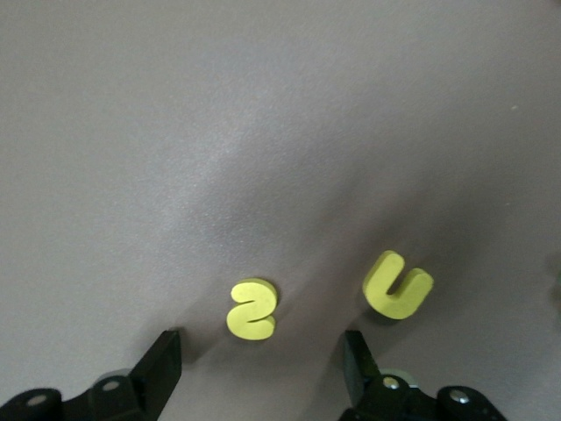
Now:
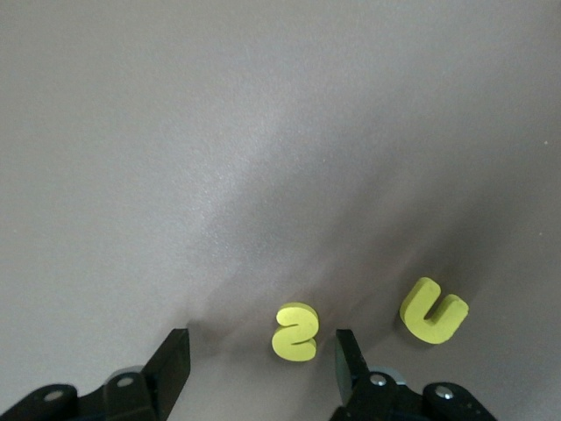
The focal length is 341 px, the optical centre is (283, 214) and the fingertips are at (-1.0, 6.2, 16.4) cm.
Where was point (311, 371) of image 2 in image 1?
[270, 350]
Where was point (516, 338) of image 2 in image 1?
[481, 311]
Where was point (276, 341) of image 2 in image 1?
[231, 319]
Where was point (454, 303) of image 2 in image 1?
[418, 277]
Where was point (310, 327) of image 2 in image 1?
[267, 304]
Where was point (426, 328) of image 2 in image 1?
[389, 303]
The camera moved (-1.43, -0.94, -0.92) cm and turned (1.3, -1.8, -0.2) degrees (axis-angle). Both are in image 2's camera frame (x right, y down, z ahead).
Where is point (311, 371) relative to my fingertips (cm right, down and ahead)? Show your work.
Match in image 1: (270, 350)
Lens distortion: small
Without the rotation = (270, 350) rotated by (-1.3, 1.8, 0.2) degrees = (280, 359)
Disparity in x = 280 − 311 = -31 px
Pixels from centre = 280 − 283 = -3 px
Depth = (focal length × move right − pixels from centre × move ahead) / disparity = (341 × (-1.43) − (-3) × (-0.92)) / (-31) = (-487.63 − 2.76) / (-31) = -490.39 / (-31) = 15.8 cm
Right of the camera = (x − centre x) × depth / focal length = (311 − 283) × 15.8 / 341 = 1.3 cm
Down from the camera = (y − centre y) × depth / focal length = (371 − 214) × 15.8 / 341 = 7.3 cm
From the fingertips = (right, down, depth) − fingertips = (1.3, 7.3, 15.8) − (-1.0, 6.2, 16.4) = (2.3, 1.1, -0.6) cm
Between the fingers? maybe
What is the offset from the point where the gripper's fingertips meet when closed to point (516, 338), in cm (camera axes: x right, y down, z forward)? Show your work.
Match in image 1: (481, 311)
Lens distortion: small
Without the rotation = (481, 311) rotated by (-1.3, 1.8, 0.2) degrees = (497, 322)
Disparity in x = 497 − 516 = -19 px
Pixels from centre = 497 − 283 = 214 px
Depth = (focal length × move right − pixels from centre × move ahead) / disparity = (341 × (-1.43) − 214 × (-0.92)) / (-19) = (-487.63 − (-196.88)) / (-19) = -290.75 / (-19) = 15.3 cm
Right of the camera ≈ 10.6 cm
Down from the camera ≈ 5.6 cm
From the fingertips = (right, down, depth) − fingertips = (10.6, 5.6, 15.3) − (-1.0, 6.2, 16.4) = (11.6, -0.6, -1.1) cm
Between the fingers? no
